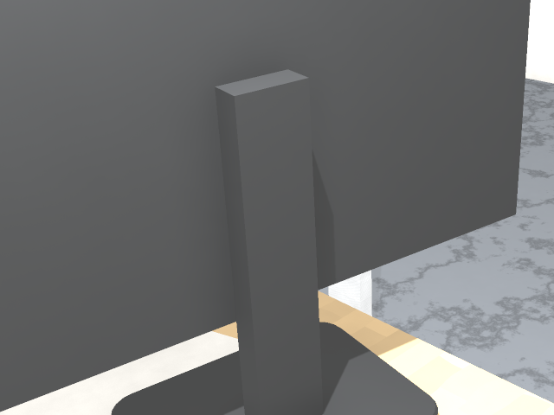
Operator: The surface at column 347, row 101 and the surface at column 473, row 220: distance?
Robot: 18.4 centimetres
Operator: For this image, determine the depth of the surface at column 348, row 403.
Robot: 68.6 centimetres
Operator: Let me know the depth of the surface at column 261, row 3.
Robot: 55.3 centimetres
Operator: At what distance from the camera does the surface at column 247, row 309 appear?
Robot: 60.7 centimetres
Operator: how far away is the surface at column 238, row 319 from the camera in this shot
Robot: 62.5 centimetres
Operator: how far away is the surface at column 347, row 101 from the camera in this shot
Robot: 61.7 centimetres
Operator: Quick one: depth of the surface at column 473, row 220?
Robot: 73.2 centimetres
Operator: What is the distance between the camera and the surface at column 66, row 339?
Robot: 56.0 centimetres
